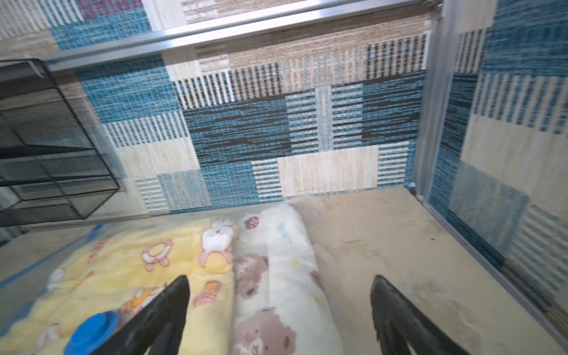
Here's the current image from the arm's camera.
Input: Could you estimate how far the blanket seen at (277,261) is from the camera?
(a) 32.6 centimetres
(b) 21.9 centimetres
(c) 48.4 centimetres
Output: a
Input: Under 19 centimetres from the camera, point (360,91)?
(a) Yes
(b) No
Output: b
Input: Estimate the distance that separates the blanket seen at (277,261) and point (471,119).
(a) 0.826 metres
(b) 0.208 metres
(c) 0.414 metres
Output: c
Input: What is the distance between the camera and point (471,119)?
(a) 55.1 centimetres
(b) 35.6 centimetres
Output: b
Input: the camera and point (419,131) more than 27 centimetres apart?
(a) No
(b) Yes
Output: b
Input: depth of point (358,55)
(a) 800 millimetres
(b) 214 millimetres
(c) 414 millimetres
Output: c
